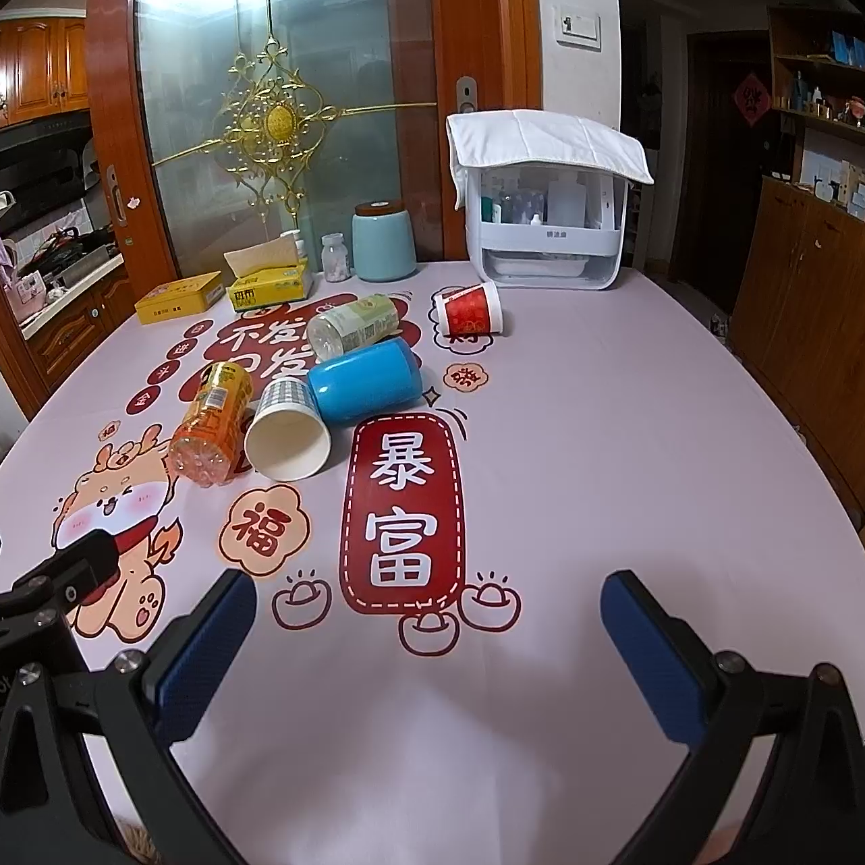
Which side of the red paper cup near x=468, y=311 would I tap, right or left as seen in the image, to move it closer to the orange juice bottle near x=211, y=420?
Right
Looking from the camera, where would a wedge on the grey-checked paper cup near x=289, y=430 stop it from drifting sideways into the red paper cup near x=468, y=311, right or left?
Right
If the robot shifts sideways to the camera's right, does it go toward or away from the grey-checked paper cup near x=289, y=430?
Away from
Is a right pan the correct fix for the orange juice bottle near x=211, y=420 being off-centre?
No
